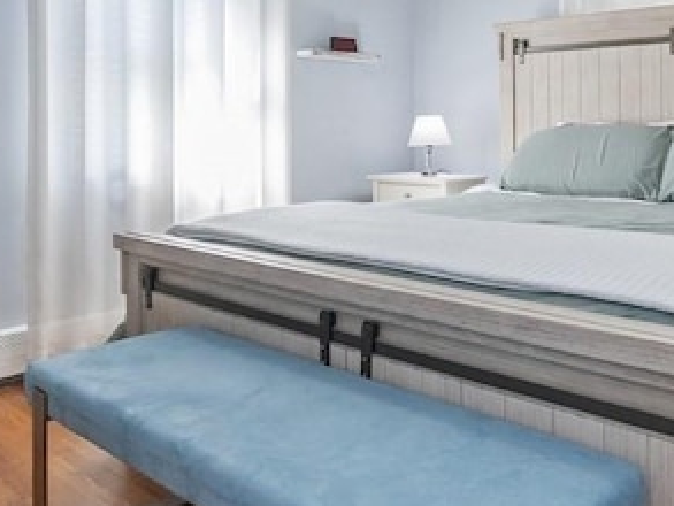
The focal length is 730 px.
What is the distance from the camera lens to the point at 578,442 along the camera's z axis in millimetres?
1344

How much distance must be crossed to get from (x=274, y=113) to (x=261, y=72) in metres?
0.22

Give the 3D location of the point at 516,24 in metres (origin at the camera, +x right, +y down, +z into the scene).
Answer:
(0.94, -1.20, 3.65)

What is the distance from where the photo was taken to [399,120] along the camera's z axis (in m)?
4.59

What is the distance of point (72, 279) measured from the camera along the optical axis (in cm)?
325

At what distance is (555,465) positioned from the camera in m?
1.22

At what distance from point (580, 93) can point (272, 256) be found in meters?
2.07

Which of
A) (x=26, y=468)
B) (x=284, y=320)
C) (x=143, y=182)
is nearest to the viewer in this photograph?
(x=284, y=320)

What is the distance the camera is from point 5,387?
3178mm

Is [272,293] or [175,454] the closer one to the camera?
[175,454]

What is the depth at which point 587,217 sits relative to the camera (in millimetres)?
2260

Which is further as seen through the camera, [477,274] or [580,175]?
[580,175]

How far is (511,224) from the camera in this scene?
6.76 feet

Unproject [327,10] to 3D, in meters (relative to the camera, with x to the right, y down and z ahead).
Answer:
(-0.05, -1.39, 4.11)

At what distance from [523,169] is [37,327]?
2070mm

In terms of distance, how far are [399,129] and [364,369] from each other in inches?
120

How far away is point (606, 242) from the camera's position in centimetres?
168

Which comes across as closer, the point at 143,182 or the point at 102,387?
the point at 102,387

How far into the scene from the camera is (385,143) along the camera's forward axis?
4534 millimetres

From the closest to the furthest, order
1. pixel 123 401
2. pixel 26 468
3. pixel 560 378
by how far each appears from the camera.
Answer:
pixel 560 378 → pixel 123 401 → pixel 26 468

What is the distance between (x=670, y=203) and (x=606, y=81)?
937mm

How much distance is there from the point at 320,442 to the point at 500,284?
0.47 m

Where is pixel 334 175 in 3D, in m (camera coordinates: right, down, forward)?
(0.00, -0.46, 4.30)
